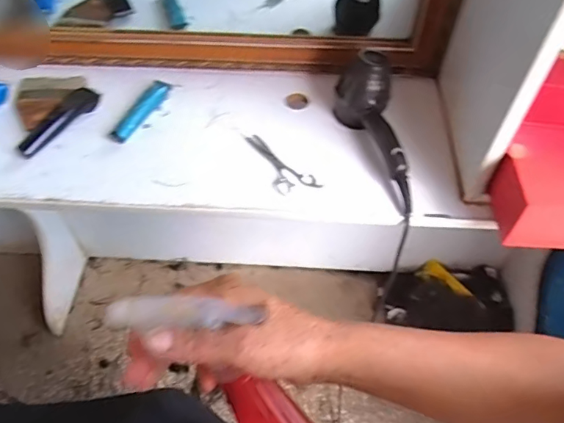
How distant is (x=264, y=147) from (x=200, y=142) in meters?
0.110

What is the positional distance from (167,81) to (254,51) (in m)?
0.178

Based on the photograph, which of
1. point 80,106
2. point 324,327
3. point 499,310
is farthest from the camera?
point 499,310

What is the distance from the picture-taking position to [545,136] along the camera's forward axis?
65.9cm

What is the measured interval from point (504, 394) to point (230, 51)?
2.621ft

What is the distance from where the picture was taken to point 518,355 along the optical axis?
0.309 m

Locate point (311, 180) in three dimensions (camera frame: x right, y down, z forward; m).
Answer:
(0.048, -0.050, 0.770)

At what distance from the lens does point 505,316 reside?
1.360m

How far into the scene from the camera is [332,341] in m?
0.295

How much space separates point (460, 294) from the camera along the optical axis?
139.8cm

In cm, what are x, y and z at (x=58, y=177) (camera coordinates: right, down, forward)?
(-36.3, -5.5, 77.7)

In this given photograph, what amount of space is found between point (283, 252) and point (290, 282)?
0.314 ft

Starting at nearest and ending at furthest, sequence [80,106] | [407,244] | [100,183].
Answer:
[100,183] < [80,106] < [407,244]

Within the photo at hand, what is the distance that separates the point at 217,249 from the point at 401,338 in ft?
4.015

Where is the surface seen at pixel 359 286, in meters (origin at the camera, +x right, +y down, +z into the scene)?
(0.237, 0.228, 1.469)

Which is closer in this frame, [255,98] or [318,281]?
[255,98]

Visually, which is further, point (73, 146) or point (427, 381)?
point (73, 146)

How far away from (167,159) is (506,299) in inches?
41.81

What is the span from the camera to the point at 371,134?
0.802 m

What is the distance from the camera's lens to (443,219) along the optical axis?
0.721 metres

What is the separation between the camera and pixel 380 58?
2.549 feet

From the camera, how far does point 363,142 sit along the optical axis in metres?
0.811

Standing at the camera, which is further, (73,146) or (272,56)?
(272,56)
